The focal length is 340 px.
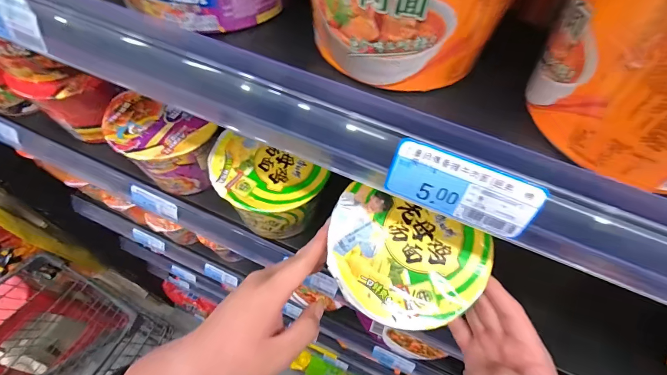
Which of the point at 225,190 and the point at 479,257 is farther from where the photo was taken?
the point at 225,190

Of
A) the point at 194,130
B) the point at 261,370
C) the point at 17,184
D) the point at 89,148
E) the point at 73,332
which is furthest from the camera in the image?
the point at 73,332

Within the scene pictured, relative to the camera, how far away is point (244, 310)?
0.902 feet

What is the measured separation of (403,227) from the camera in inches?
11.33

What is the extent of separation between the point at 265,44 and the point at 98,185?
595 mm

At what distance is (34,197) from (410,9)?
41.88 inches

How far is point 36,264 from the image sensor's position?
0.89m

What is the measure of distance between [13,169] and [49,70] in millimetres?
607

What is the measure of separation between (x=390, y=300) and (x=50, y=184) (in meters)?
0.98

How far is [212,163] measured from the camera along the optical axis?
370 millimetres

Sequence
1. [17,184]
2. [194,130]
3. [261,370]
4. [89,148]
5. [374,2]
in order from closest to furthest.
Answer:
[374,2], [261,370], [194,130], [89,148], [17,184]

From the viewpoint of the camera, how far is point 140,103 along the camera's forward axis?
1.342 feet

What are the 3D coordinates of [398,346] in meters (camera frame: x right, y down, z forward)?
(0.116, 0.284, 0.603)

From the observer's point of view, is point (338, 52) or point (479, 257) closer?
point (338, 52)

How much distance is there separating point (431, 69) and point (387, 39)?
0.03m

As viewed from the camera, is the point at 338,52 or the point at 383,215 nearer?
the point at 338,52

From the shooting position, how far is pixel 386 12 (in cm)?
15.4

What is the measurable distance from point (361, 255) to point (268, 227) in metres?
0.15

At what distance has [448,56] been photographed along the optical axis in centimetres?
17.6

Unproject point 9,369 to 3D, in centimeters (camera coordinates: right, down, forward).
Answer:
(-90.5, 50.9, 94.1)

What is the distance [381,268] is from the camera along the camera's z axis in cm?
27.8

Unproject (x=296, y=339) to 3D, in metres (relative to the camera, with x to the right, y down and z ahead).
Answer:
(-0.030, 0.125, 0.277)

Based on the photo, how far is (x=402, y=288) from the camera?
0.27m
